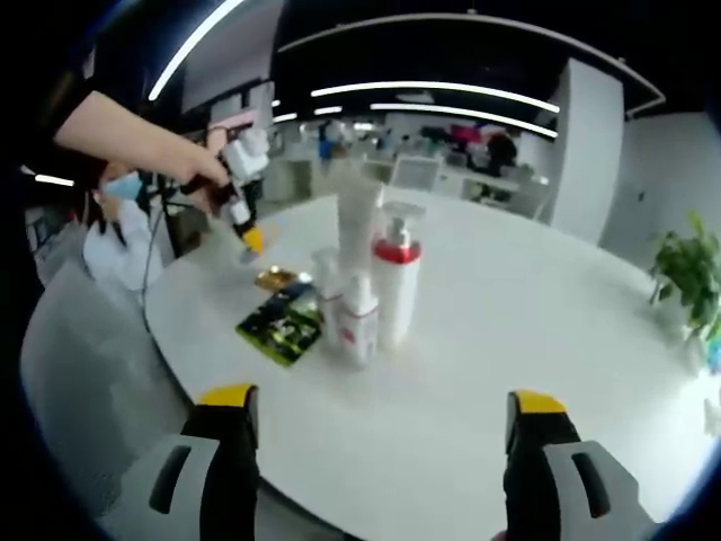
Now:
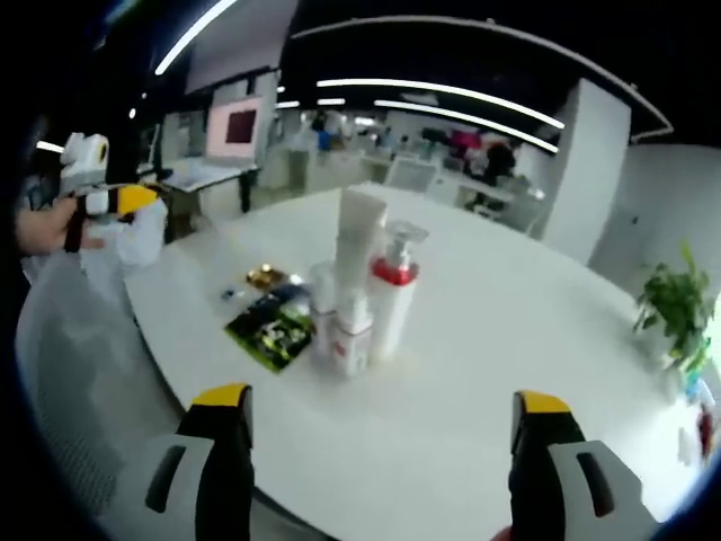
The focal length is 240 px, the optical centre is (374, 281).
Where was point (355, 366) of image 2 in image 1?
[365, 353]
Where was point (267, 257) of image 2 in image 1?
[275, 260]
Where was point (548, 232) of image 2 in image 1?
[555, 217]
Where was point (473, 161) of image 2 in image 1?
[475, 154]
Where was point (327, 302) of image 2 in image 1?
[332, 287]
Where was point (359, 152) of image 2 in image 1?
[362, 157]
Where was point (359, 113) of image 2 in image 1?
[358, 118]
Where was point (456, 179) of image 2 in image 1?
[460, 174]
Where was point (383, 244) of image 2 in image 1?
[382, 224]
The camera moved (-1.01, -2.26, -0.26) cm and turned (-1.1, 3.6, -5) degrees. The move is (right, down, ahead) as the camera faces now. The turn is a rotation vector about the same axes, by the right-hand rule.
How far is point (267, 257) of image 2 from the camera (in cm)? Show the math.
Same point in image 1: (275, 260)
Lens distortion: too large to triangulate
Estimated depth ≈ 44.4 cm
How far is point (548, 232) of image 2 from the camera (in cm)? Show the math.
Same point in image 1: (555, 217)
Lens distortion: too large to triangulate
Estimated depth ≈ 216.1 cm
